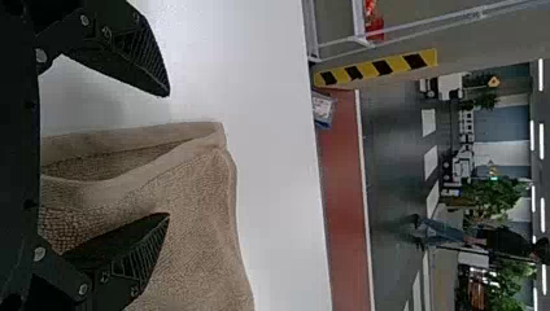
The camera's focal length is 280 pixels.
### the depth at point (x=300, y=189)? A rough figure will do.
36 centimetres

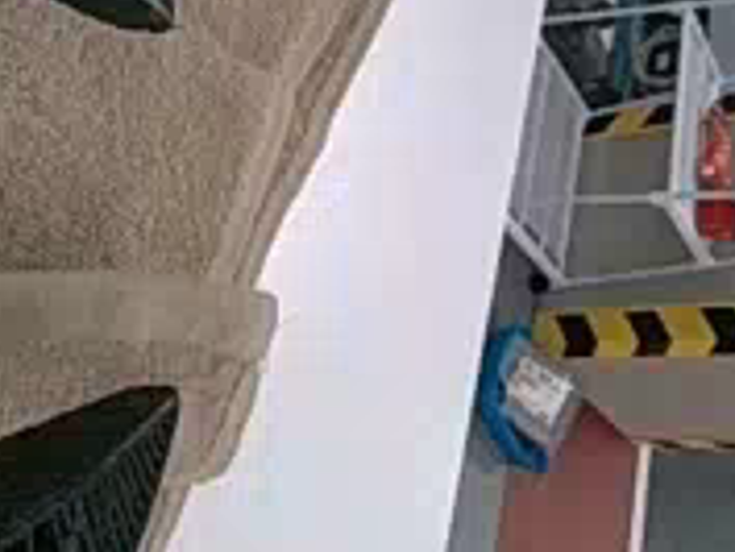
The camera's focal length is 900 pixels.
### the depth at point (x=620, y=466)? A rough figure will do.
273 centimetres

